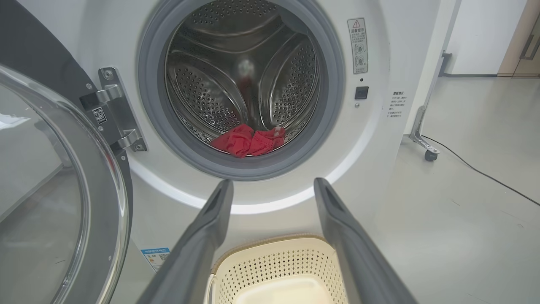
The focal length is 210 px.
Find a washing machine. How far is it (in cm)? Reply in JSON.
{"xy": [137, 76], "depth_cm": 30.0}
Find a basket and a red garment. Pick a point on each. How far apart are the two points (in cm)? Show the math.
Basket: pixel (280, 270), depth ≈ 49.7 cm
Red garment: pixel (268, 139), depth ≈ 45.9 cm
Offset in the image plane ≈ 31.1 cm
Depth offset = 49.7 - 45.9 = 3.8 cm
Distance = √(offset in the image plane² + depth offset²) = √(31.1² + 3.8²) = 31.3 cm
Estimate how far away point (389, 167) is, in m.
0.41
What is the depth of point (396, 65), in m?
0.31
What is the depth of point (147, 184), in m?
0.37
